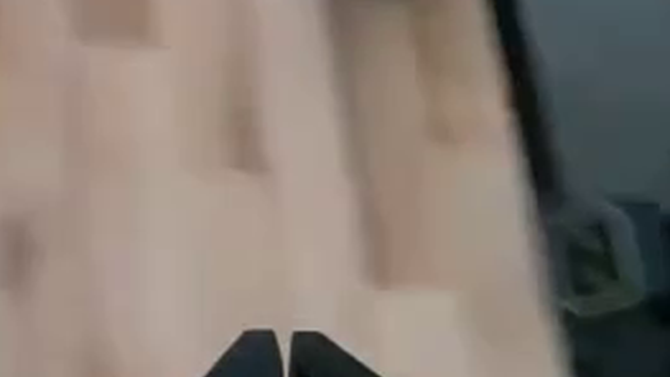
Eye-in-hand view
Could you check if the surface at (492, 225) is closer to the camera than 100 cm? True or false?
true
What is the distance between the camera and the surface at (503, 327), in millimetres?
399
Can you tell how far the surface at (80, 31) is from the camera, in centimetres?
37
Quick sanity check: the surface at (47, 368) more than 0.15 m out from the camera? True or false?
true
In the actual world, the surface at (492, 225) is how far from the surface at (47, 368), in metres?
0.22
